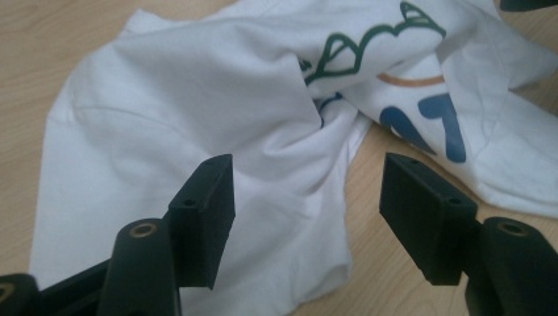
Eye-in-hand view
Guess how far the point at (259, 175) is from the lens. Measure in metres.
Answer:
0.152 m.
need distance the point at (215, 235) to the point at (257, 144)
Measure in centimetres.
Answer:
7.3 cm.
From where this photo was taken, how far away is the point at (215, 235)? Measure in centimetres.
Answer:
7.6 cm.
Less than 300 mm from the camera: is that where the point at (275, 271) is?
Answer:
Yes.
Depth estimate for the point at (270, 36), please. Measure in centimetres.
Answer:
12.1 cm.
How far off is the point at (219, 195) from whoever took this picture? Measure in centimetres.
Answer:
8.0 cm.
